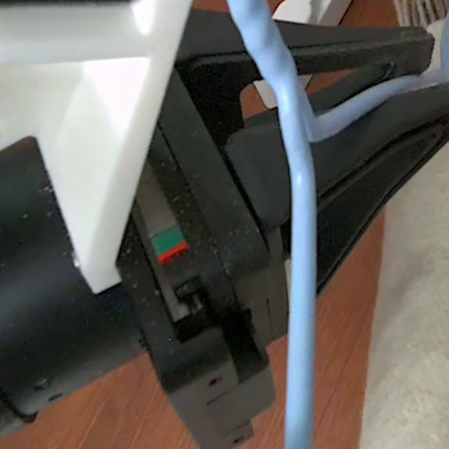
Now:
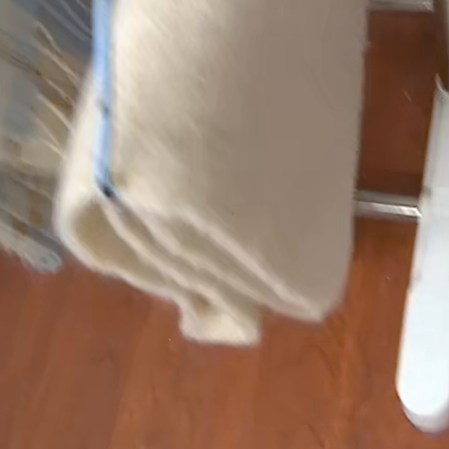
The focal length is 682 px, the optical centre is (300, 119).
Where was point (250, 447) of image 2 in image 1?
out of view
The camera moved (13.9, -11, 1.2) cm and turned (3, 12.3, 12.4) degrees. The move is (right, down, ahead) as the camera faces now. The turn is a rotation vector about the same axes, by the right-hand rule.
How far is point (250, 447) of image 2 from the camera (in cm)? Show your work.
Match in image 1: out of view, so can't triangulate
Estimated depth ≈ 43.3 cm
